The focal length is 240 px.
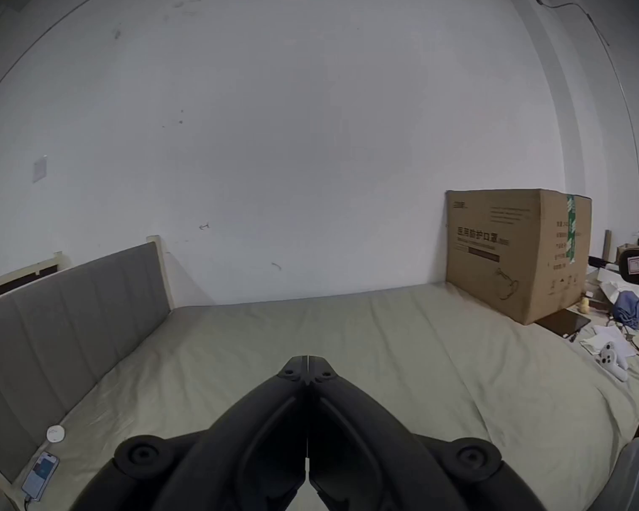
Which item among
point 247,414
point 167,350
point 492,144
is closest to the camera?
point 247,414

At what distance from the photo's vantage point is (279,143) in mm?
1030

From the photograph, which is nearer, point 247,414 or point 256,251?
point 247,414

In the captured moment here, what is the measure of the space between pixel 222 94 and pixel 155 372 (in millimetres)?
1214

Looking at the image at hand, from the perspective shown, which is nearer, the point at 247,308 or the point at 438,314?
the point at 438,314

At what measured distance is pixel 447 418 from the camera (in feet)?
1.26

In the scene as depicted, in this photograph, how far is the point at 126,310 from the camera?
69.8 centimetres

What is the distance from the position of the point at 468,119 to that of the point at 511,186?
1.730 feet

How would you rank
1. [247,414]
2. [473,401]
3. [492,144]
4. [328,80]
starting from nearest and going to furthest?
[247,414], [473,401], [328,80], [492,144]

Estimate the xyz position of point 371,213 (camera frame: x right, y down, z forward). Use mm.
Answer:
(256, -207, 1144)

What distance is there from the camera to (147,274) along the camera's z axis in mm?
888

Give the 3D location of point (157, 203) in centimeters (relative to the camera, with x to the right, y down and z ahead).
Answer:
(-81.1, -26.6, 101.1)

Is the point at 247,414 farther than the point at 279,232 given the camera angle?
No

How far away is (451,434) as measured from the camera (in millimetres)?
342

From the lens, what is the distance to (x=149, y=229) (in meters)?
1.03

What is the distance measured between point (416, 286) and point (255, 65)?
1416 millimetres

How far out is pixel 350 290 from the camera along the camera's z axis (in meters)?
1.21

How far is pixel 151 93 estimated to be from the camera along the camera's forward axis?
877mm

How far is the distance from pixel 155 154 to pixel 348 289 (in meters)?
1.22

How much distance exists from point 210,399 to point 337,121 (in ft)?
3.93

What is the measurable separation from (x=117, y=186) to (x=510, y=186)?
2.35 metres

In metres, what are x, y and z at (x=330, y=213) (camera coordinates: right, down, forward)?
(0.051, -0.199, 1.123)

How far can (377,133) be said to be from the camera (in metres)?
1.06
